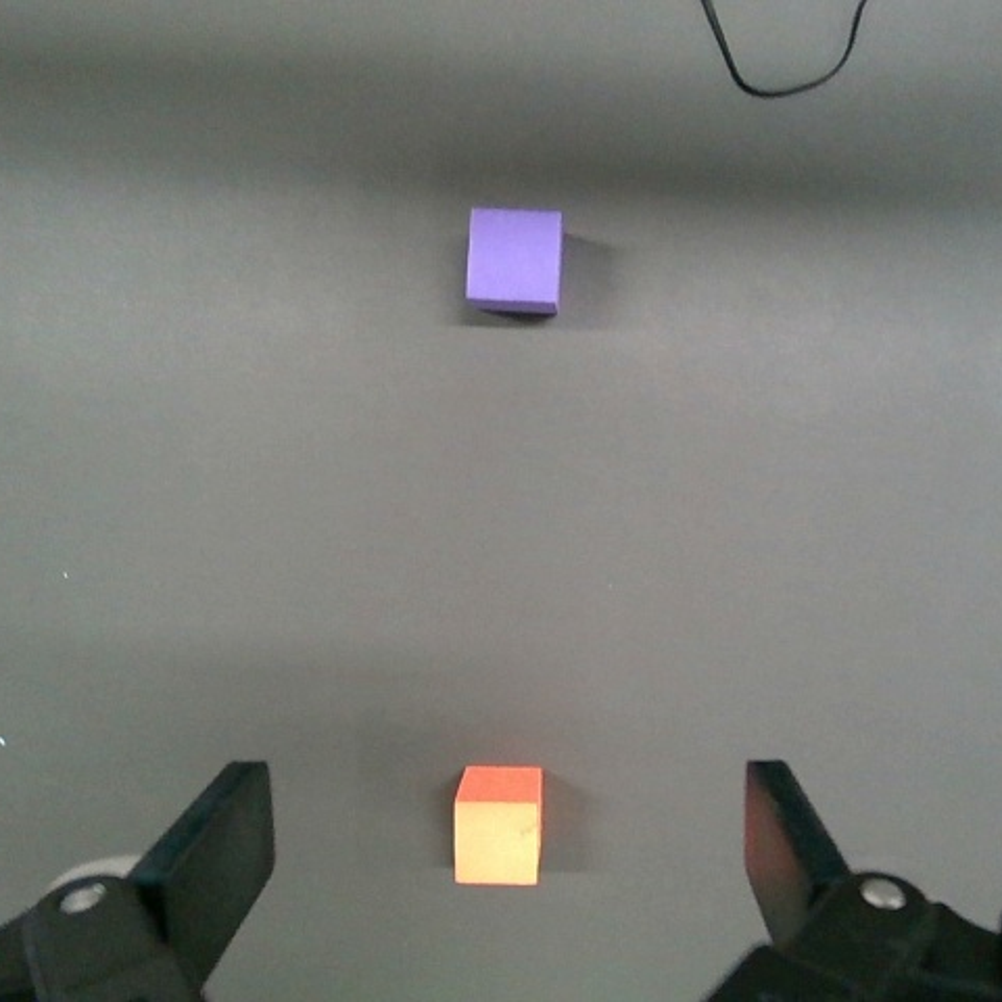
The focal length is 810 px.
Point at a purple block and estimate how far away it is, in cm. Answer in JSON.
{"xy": [514, 249], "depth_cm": 53.4}
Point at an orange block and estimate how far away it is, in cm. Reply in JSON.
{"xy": [495, 808], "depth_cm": 57.8}
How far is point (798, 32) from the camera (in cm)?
56.8
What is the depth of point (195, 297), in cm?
60.6
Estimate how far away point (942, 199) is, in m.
0.57
